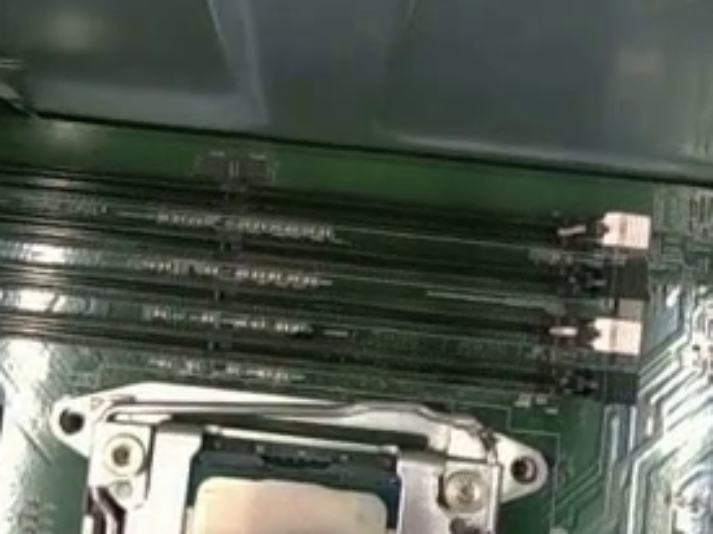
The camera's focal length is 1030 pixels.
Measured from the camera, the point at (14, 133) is 21.4 cm away.
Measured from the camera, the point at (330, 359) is 21.2 cm away.
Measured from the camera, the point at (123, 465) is 20.6 cm away.
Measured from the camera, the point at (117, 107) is 21.4 cm away.
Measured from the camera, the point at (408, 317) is 21.3 cm away.
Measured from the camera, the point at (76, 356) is 21.2 cm away.
